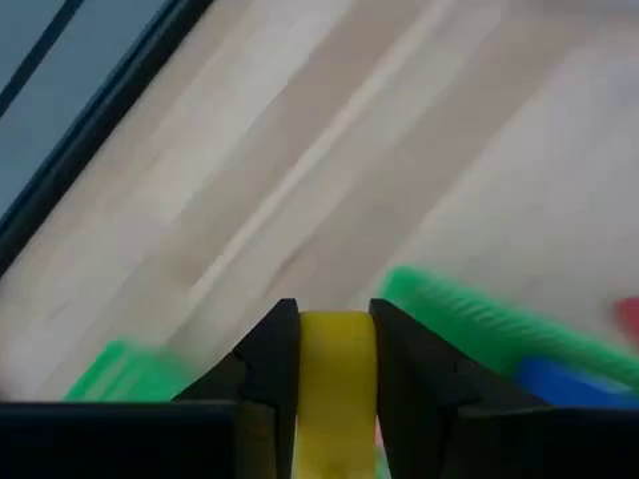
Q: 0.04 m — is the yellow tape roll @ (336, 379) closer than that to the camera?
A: No
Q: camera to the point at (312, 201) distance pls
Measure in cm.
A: 30.3
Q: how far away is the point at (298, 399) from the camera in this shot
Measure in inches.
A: 3.4
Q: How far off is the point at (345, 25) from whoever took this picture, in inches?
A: 12.4
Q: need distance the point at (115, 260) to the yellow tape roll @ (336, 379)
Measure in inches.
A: 11.6
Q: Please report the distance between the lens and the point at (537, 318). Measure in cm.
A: 26.4
